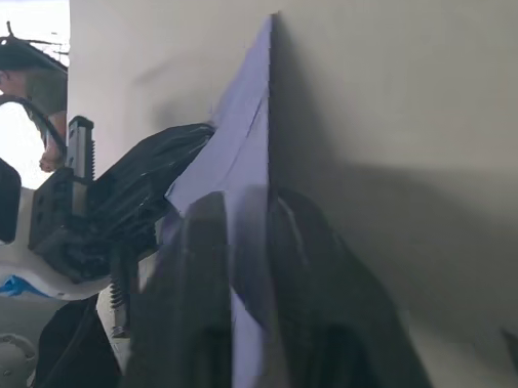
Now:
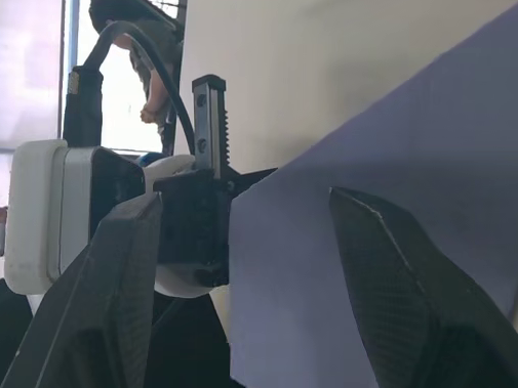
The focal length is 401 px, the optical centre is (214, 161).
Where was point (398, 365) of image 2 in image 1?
on the gripper
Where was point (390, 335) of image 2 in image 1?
on the gripper
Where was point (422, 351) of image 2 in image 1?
on the gripper
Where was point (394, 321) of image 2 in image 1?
on the gripper
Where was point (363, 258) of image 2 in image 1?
on the gripper
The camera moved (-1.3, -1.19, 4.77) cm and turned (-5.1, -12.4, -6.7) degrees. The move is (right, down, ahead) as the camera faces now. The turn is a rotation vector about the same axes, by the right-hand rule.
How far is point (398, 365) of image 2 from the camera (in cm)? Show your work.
In image 1: it moves with the camera, so can't triangulate
Depth by eye ≈ 6.5 cm
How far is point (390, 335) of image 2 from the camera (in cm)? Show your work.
In image 1: it moves with the camera, so can't triangulate
Depth by eye ≈ 6.8 cm
